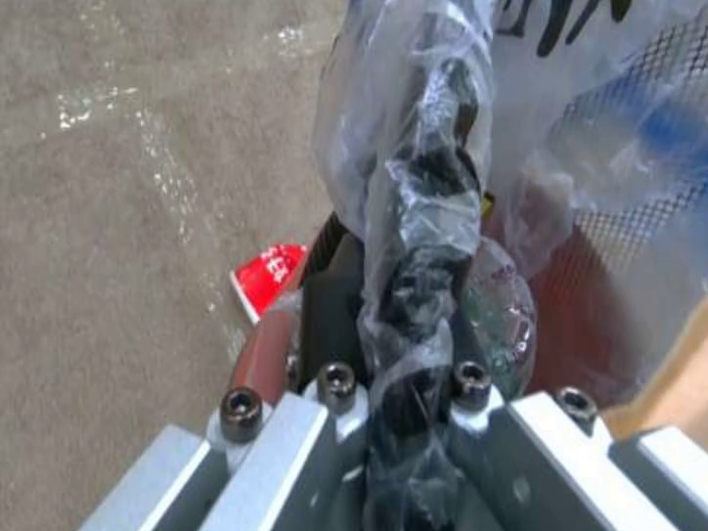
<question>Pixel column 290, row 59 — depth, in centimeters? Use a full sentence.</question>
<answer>The camera sees pixel column 290, row 59 at a depth of 69.2 cm.</answer>
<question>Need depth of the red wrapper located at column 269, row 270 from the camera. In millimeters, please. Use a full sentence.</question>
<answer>Seen from the camera, the red wrapper located at column 269, row 270 lies at a depth of 540 mm.</answer>
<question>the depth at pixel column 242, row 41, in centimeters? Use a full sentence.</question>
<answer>The camera sees pixel column 242, row 41 at a depth of 66.5 cm.</answer>
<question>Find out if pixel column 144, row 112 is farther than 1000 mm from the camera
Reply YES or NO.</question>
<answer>NO</answer>
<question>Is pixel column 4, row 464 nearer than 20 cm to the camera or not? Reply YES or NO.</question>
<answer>NO</answer>
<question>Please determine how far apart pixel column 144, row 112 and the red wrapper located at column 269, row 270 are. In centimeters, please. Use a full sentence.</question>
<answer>The estimated distance from the red wrapper located at column 269, row 270 to pixel column 144, row 112 is 21.3 cm.</answer>
